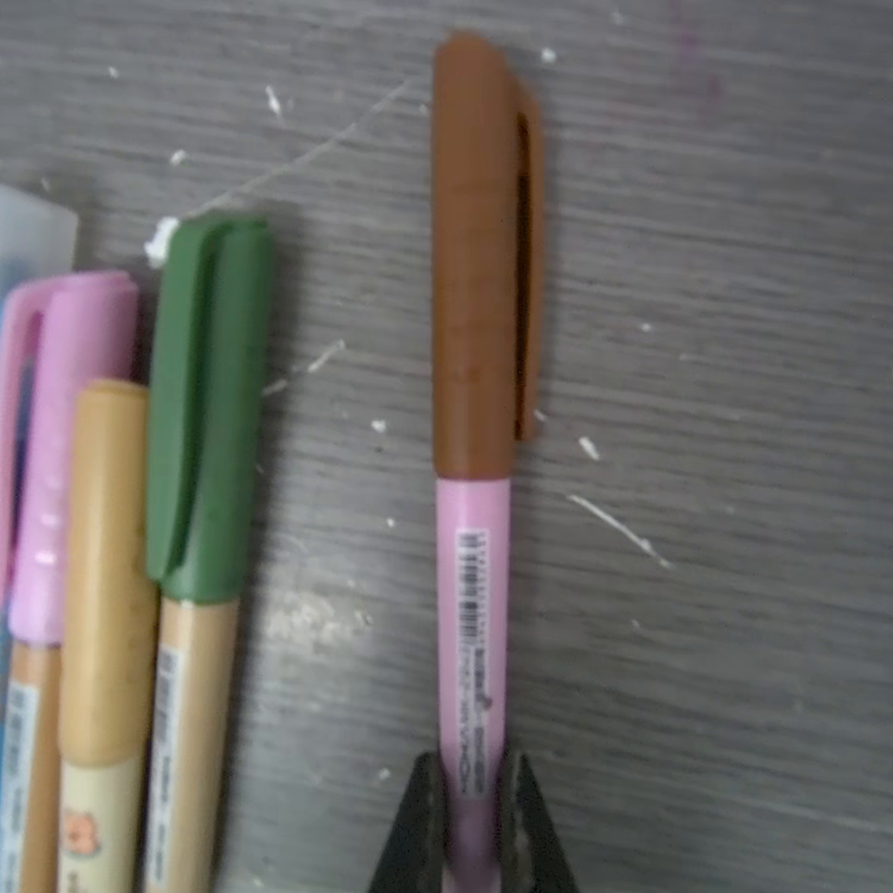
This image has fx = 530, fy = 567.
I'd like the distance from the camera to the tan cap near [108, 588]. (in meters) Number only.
0.084
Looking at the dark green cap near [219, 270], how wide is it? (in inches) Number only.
0.6
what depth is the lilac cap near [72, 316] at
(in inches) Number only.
3.2
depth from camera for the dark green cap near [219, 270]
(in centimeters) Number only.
7.9
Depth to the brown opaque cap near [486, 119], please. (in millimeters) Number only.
74
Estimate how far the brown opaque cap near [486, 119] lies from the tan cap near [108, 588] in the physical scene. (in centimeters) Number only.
8.8
